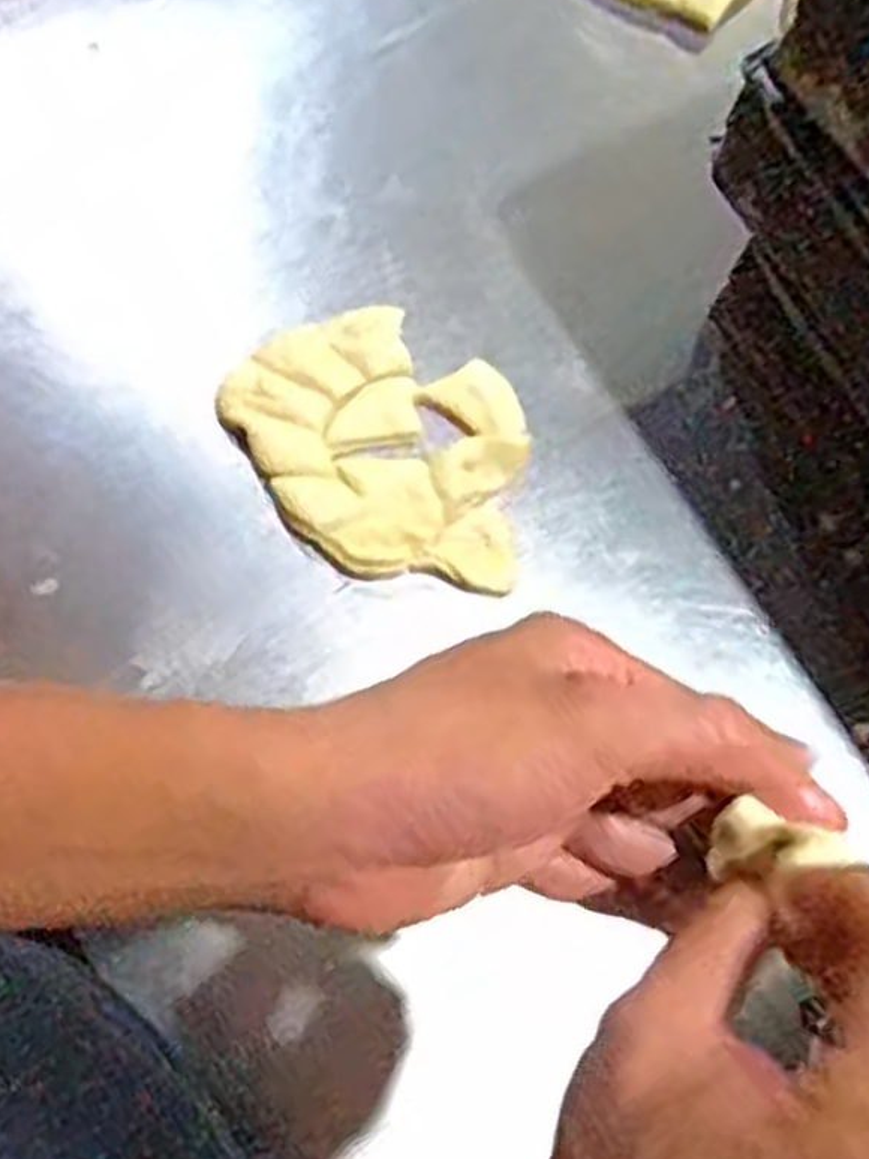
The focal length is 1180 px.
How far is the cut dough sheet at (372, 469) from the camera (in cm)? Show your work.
Endpoints: (221, 428), (528, 428)
Real size ≈ 15.9 cm
Size in the image = 528 − 221 = 307 px
Depth = focal length × real size / size in the image = 1180 × 15.9 / 307 = 61.1 cm
